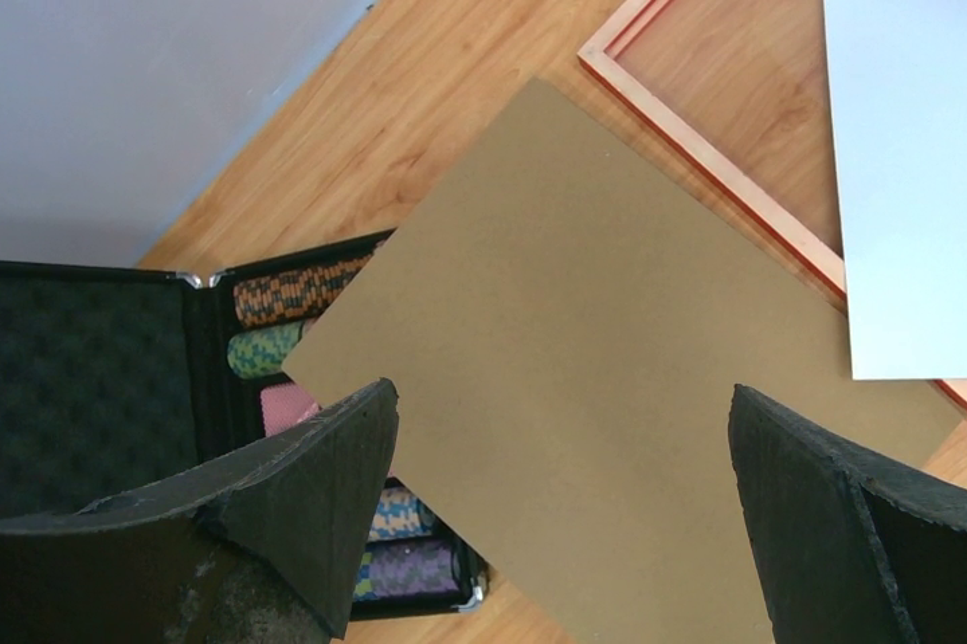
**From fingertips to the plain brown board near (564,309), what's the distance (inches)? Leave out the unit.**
11.4

